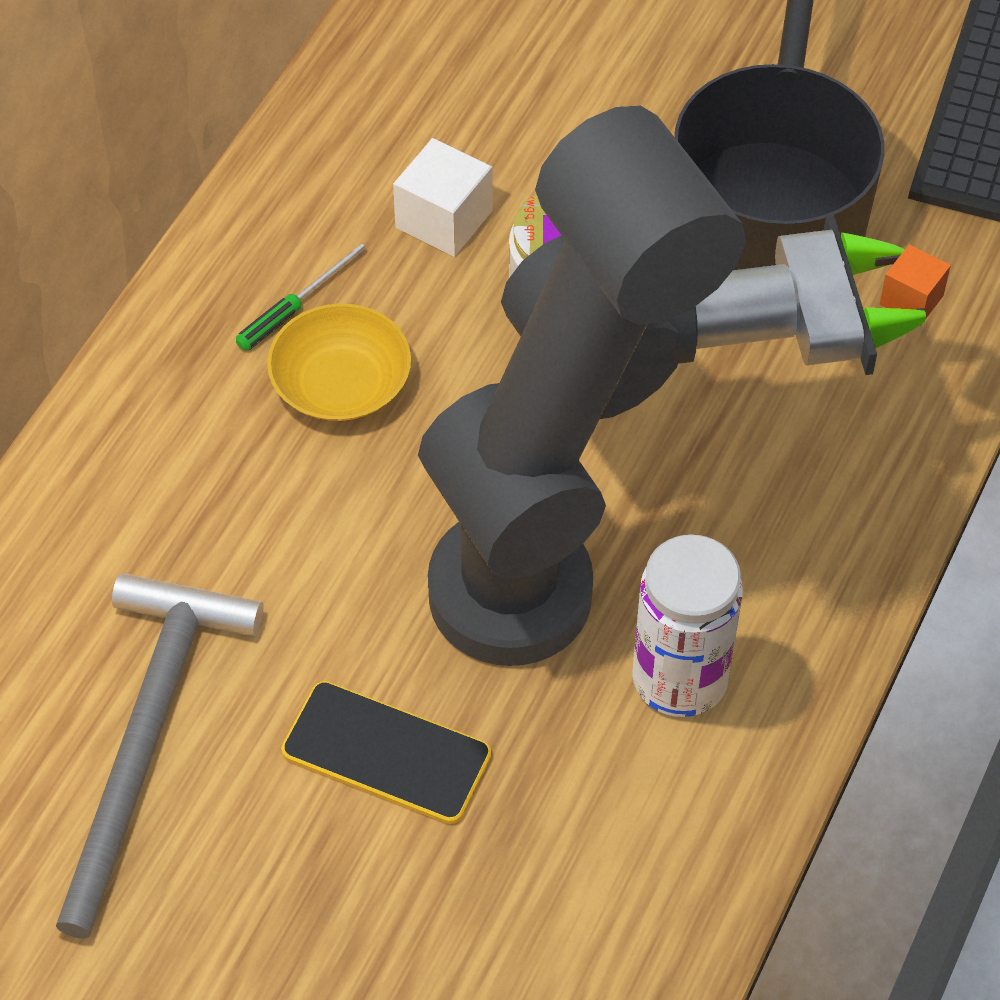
(1) How far away does the cube at [443, 197] sit from the point where this was shot?
Solution: 6.6ft.
(2) What is the Euclidean distance between the hammer at [145, 723] and the block at [915, 281]?
Solution: 2.1ft.
(3) the camera and the hammer at [145, 723] less than 3.6ft apart?
Solution: No.
(4) Can you tell how far the block at [915, 281] is from the camera?
Solution: 5.9ft.
(5) Where along the depth axis is the bowl at [339, 361], counting from the camera?
Solution: 6.5ft.
(6) what's the real distance point [399, 356] to the cube at [443, 197]
Solution: 0.5ft.
(7) Work out how far point [4, 770] is from the camera's viewpoint.
Solution: 5.9ft.
